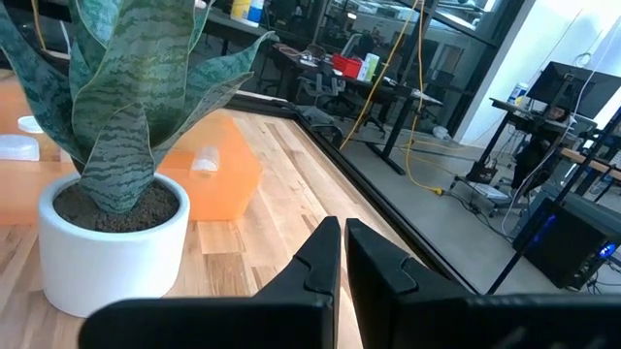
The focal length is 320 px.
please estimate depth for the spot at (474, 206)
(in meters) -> 2.9 m
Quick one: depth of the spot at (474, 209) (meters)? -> 2.9 m
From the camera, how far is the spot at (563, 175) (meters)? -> 2.6 m
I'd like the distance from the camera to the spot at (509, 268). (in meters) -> 1.1 m
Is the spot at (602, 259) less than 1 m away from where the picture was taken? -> no
